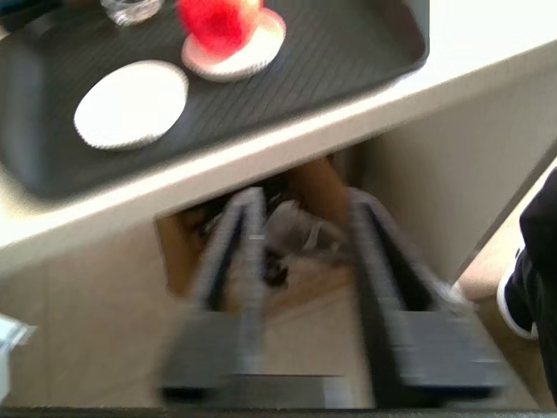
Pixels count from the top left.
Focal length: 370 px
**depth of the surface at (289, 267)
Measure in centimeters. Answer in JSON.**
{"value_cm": 103.9}

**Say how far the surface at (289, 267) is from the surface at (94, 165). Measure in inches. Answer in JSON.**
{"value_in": 29.6}

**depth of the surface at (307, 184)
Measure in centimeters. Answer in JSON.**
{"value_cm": 100.5}

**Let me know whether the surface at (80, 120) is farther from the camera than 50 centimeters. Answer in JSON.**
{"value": false}

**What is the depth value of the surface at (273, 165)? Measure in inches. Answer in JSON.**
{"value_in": 13.4}

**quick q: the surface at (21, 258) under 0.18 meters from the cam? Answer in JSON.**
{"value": false}

